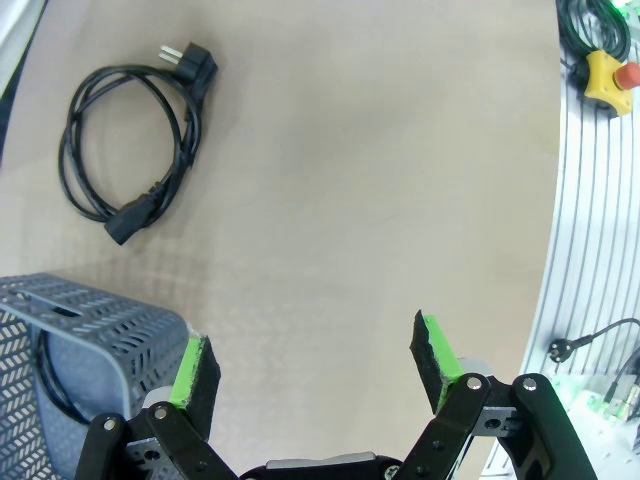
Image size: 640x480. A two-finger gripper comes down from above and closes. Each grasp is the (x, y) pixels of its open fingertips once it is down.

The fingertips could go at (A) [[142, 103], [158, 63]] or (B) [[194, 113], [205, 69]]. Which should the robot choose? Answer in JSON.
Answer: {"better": "A", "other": "too_narrow"}

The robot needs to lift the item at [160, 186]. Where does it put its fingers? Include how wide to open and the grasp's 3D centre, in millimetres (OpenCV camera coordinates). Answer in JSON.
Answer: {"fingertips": [[149, 126], [228, 115]], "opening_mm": 75, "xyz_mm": [-116, -107, 284]}

